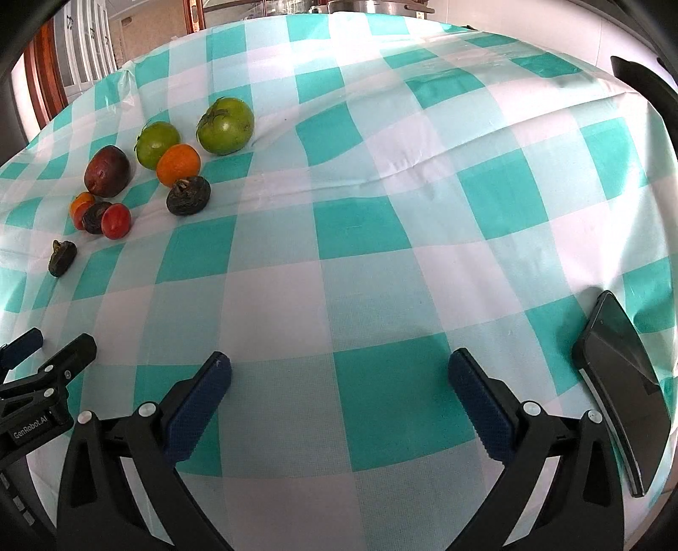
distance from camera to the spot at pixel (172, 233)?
Approximately 16.8 cm

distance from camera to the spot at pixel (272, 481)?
Approximately 8.3 cm

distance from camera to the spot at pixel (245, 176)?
Approximately 20.6 cm

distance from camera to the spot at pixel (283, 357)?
Approximately 11.7 cm

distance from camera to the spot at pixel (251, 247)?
Approximately 15.7 cm

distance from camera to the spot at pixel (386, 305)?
Approximately 13.2 cm

